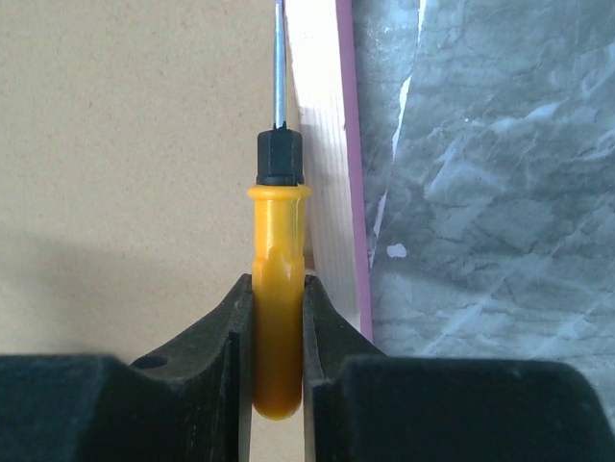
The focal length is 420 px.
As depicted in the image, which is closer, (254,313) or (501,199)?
(254,313)

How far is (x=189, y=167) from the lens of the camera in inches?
6.48

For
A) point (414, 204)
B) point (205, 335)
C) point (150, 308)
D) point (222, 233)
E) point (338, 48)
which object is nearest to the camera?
point (205, 335)

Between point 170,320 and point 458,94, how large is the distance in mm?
158

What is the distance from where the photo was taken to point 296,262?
12.2 cm

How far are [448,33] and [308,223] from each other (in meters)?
0.076

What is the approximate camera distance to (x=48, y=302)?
229 millimetres

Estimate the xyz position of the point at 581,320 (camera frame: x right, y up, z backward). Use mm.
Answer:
(96, -32, -148)

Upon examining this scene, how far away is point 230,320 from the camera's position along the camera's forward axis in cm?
9.7

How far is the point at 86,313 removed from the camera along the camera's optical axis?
21.9cm

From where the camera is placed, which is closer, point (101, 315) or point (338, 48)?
point (338, 48)

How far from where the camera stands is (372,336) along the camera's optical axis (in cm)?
17.6

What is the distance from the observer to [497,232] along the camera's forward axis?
14.5cm

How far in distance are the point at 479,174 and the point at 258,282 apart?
81 millimetres

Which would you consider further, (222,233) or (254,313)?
(222,233)

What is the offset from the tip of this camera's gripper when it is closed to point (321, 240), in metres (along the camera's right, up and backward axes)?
(0.014, 0.015, -0.005)

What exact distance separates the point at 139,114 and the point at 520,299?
160 millimetres

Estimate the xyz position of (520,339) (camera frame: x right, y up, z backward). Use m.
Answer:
(0.080, -0.041, -0.158)

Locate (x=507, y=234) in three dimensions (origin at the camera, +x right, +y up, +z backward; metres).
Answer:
(0.068, -0.001, -0.144)

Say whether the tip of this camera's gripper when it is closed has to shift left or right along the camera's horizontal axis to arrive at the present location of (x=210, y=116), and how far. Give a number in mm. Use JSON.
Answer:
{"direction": "left", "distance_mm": 26}

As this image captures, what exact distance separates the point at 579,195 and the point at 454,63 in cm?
5.8

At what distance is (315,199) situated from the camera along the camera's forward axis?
148mm

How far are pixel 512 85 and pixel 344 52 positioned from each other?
52 mm

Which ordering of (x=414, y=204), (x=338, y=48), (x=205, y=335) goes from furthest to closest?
(x=414, y=204)
(x=338, y=48)
(x=205, y=335)

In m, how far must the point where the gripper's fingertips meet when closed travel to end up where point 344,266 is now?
0.025

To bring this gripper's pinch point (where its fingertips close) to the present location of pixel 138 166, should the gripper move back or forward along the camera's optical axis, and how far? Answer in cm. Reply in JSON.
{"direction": "forward", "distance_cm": 2.3}

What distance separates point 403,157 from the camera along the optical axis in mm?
144
